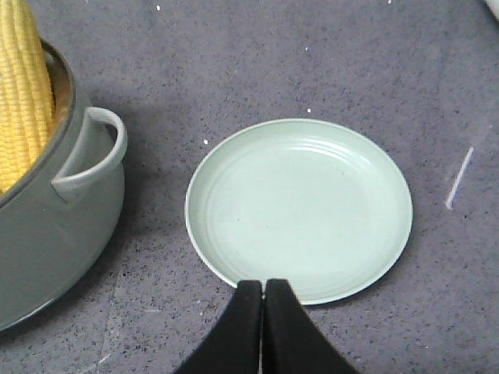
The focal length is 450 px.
Input: If the left and right halves of the photo were swapped, would the brighter cob end up in the left half?
Output: No.
Input: In a per-half count of items, which half's total, left or right, does the brighter cob not add to?
Output: Right.
